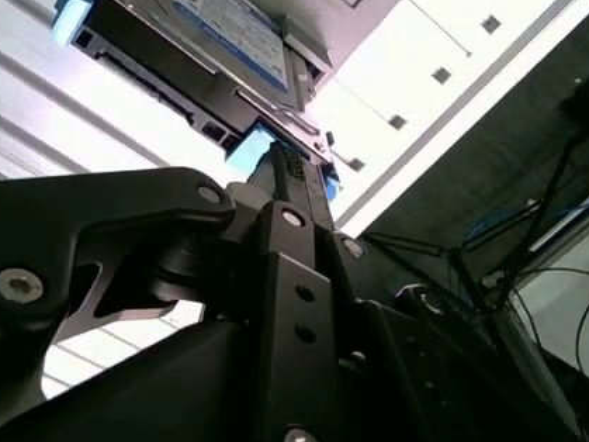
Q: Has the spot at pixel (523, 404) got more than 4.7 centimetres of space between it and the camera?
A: yes
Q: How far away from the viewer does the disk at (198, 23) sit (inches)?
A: about 8 inches
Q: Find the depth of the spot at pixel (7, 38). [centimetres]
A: about 32 centimetres
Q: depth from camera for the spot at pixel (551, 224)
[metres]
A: about 1.18 metres
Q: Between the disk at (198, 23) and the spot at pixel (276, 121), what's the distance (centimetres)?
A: about 5 centimetres
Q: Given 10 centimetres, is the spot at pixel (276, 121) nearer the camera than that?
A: no
